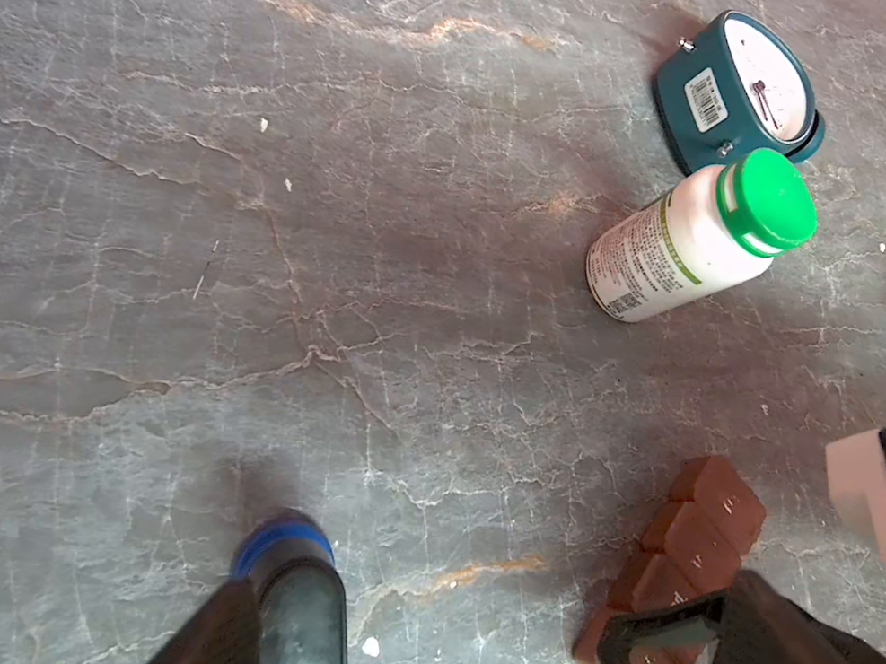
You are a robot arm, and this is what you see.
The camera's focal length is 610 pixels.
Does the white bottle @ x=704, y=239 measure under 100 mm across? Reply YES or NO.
YES
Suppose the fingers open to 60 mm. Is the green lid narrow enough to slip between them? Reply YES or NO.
YES
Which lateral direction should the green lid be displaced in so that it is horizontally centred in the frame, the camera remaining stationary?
left
